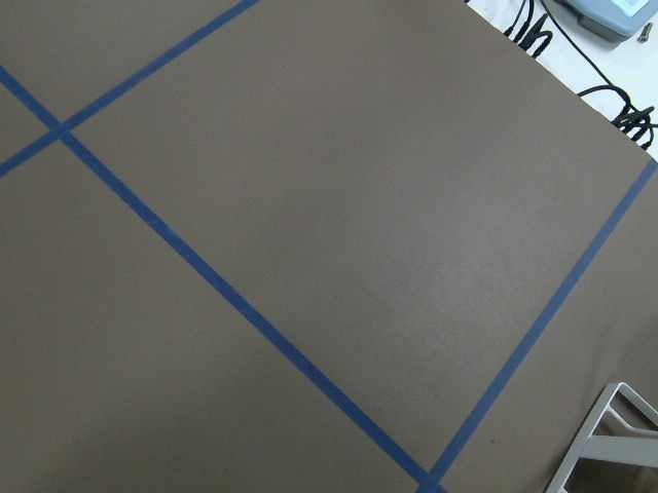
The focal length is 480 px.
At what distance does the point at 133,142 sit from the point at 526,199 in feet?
1.15

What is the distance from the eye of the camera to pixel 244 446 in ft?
1.08

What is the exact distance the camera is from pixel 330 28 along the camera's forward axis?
466mm

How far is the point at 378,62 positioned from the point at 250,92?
0.13 m

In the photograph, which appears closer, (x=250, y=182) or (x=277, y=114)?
(x=250, y=182)

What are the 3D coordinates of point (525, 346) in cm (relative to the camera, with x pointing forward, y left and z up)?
(39.3, -16.2, -8.4)

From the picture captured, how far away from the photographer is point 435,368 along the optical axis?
37.2 cm

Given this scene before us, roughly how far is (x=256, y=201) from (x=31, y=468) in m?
0.24

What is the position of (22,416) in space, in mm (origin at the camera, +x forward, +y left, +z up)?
(309, 201, -112)

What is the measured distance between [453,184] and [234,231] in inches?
7.92

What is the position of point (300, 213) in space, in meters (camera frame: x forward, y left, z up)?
(0.395, 0.025, 0.026)

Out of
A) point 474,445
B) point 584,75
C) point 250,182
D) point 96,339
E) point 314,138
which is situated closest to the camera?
point 96,339

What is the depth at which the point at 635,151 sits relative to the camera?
488 millimetres

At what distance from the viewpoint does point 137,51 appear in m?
0.42

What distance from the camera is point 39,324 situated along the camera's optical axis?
0.33 meters

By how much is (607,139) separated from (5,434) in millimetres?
573

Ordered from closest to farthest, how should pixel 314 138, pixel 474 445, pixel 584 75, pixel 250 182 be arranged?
1. pixel 474 445
2. pixel 250 182
3. pixel 314 138
4. pixel 584 75

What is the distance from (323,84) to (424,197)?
141 millimetres

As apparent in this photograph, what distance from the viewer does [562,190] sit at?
454 millimetres

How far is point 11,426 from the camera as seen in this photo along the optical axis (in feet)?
1.00

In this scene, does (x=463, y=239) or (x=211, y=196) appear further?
(x=463, y=239)

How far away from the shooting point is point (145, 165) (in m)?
0.38

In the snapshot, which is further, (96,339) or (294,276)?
(294,276)
